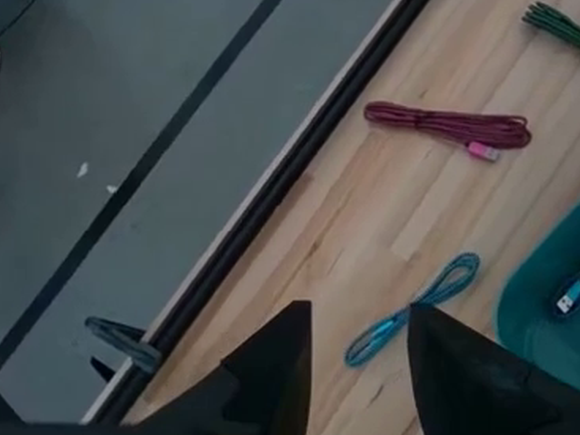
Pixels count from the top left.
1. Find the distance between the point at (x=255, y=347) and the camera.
0.081 meters
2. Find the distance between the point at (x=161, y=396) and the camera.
0.530 meters
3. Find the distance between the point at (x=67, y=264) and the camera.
1.780 meters
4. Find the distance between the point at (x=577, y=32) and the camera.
0.504 meters
